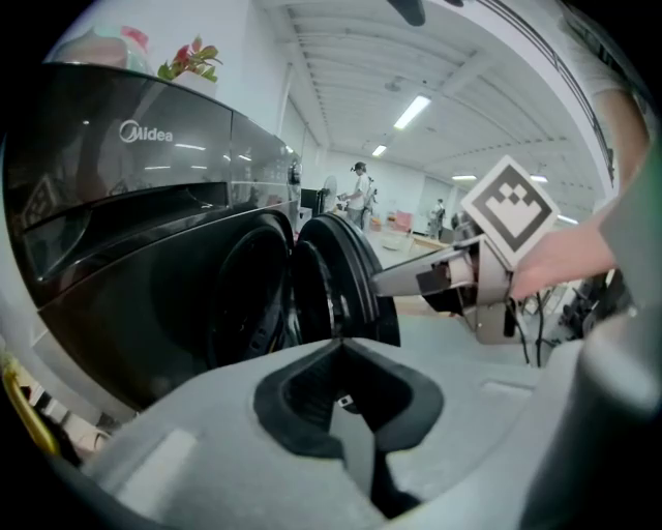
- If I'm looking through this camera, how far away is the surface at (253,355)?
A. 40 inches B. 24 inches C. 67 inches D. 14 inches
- D
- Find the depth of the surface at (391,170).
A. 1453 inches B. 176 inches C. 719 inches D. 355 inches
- B
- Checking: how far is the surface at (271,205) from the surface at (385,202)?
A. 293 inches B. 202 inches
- B
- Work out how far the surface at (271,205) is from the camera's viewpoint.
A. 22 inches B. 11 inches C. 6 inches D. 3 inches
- B
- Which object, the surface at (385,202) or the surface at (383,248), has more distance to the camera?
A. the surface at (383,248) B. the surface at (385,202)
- B
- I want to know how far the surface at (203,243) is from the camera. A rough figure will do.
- 5 inches.
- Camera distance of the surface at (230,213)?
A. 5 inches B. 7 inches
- B
